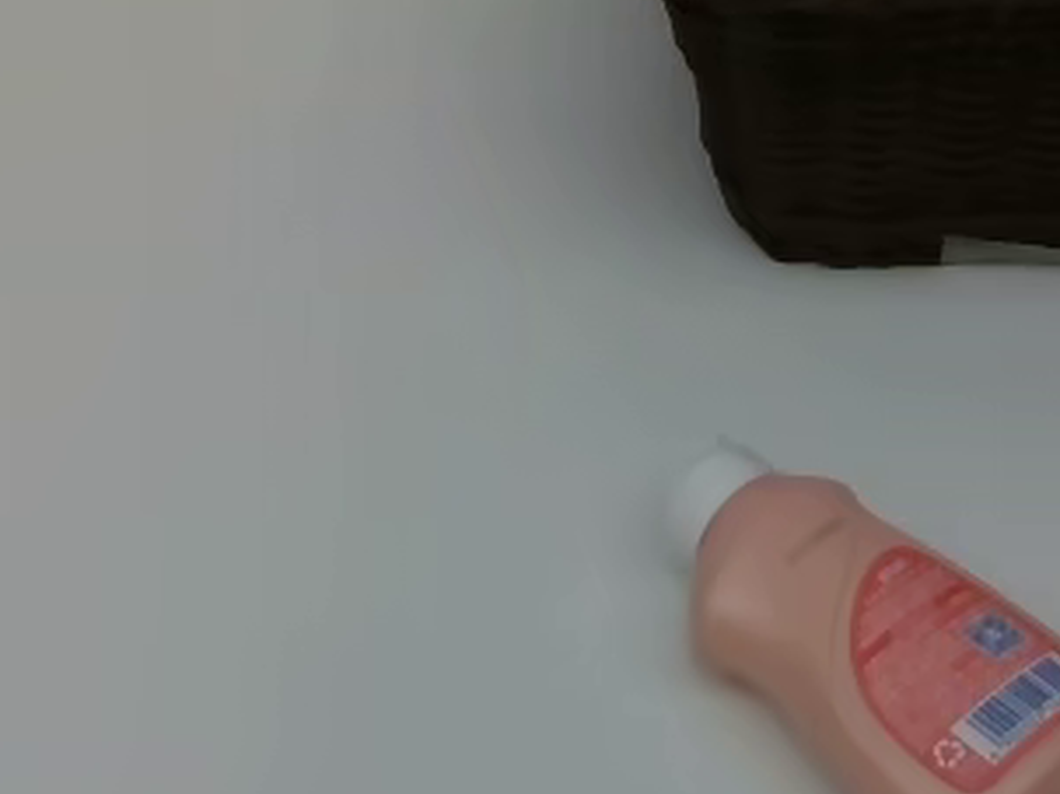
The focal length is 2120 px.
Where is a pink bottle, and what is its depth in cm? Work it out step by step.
Location: (935, 701)
Endpoints: (795, 732), (957, 568)
Apparent span = √((957 − 795)² + (732 − 568)²) = 231 px
Actual span ≈ 4.7 cm
Distance = focal length × actual span ÷ apparent span = 2120 × 4.7 ÷ 231 = 43.1 cm
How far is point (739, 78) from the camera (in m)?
0.484
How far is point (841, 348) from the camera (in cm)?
51.4
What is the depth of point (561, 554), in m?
0.476
